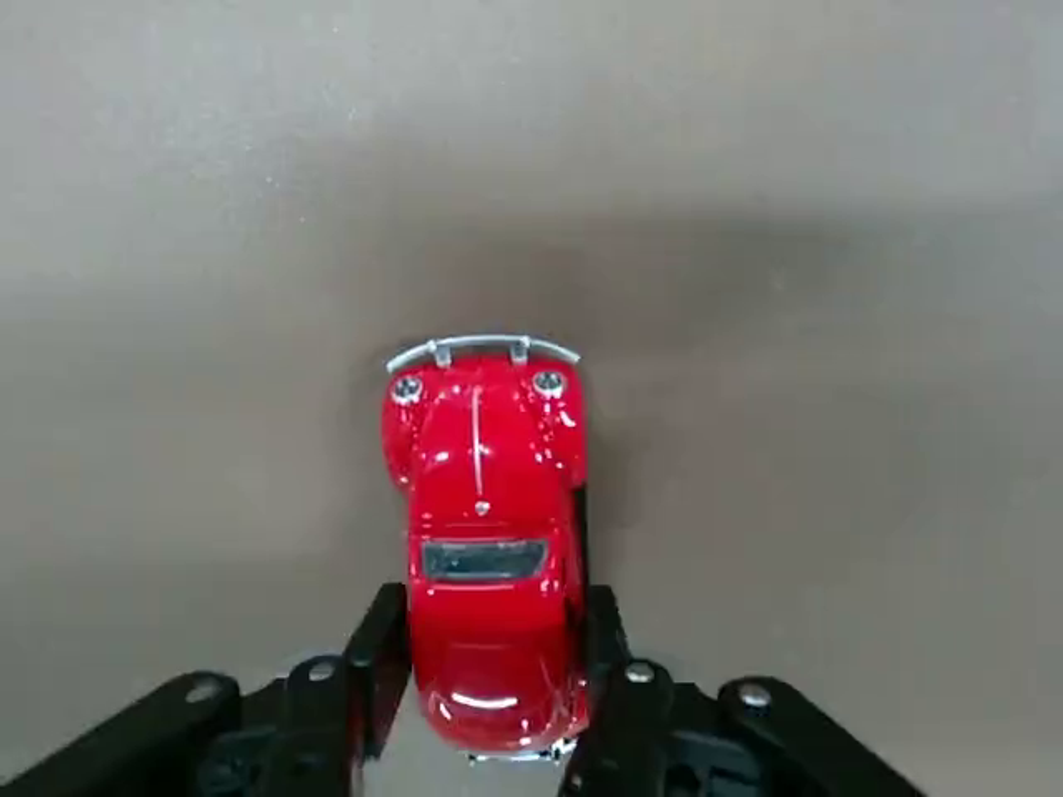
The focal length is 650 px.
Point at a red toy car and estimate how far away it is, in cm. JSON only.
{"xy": [485, 550], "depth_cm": 13.1}
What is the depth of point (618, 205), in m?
0.141
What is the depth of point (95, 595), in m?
0.179
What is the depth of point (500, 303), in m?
0.148
